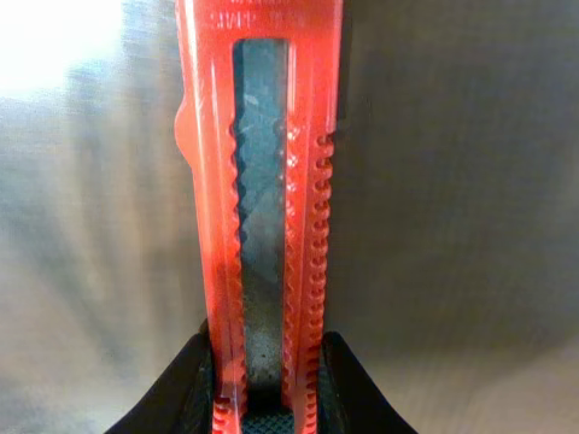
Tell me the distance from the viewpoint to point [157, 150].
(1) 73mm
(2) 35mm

(1) 73mm

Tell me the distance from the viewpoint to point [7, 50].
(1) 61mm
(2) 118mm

(1) 61mm

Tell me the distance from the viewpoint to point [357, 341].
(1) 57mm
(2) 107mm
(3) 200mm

(2) 107mm

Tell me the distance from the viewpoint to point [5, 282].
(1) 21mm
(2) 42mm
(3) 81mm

(3) 81mm

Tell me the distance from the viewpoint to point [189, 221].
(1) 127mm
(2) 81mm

(2) 81mm

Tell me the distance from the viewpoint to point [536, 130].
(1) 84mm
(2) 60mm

(1) 84mm

